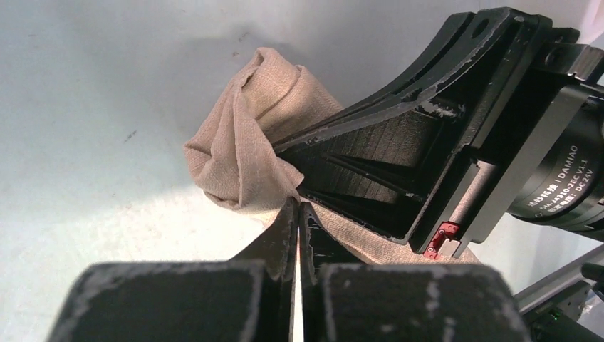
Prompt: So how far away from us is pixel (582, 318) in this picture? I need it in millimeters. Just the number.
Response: 455

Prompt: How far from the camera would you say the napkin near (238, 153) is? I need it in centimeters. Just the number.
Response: 13.2

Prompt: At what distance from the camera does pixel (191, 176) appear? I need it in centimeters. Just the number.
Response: 14.5

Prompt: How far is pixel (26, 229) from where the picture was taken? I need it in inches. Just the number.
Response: 5.2

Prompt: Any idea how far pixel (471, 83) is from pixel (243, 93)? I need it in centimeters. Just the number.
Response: 9.4

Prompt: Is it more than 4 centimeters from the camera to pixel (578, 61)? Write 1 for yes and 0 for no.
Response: 1

